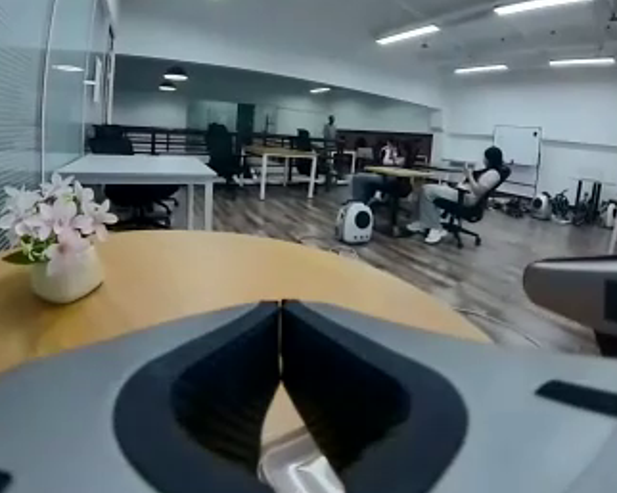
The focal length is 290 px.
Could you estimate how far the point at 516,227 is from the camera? Approx. 3.872 metres.
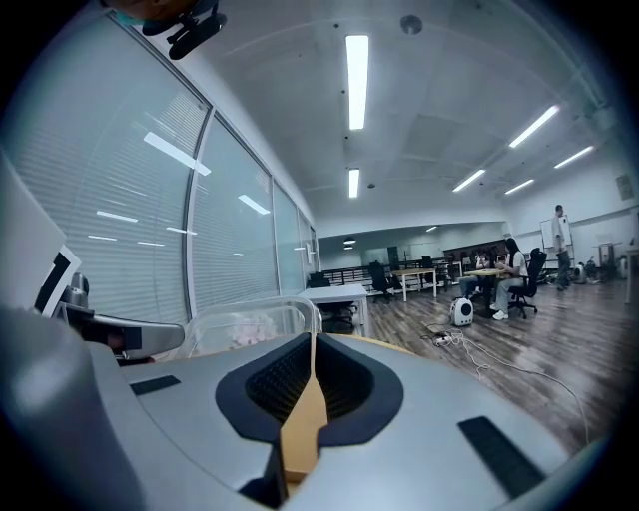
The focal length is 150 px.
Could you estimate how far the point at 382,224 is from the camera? Approx. 4.208 metres.
